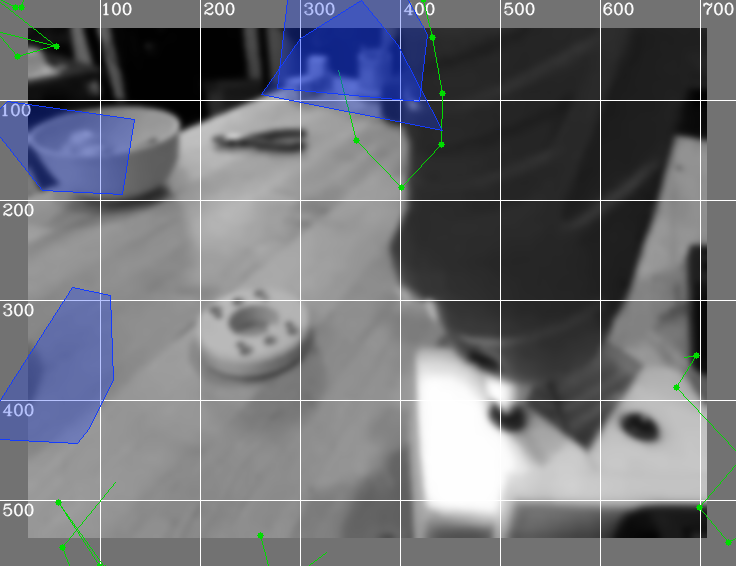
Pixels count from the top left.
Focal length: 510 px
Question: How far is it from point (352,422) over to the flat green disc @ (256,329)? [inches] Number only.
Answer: 4.8

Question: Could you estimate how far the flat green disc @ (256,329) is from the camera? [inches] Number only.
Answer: 16.8

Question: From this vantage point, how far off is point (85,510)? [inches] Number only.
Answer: 11.9

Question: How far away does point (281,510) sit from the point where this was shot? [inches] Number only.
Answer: 11.9

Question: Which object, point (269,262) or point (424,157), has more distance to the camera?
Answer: point (269,262)

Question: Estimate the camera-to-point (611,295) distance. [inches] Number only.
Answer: 4.5

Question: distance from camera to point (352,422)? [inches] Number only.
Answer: 13.9

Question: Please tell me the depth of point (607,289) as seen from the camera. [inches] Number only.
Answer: 4.4

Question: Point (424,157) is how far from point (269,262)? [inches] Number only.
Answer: 16.4

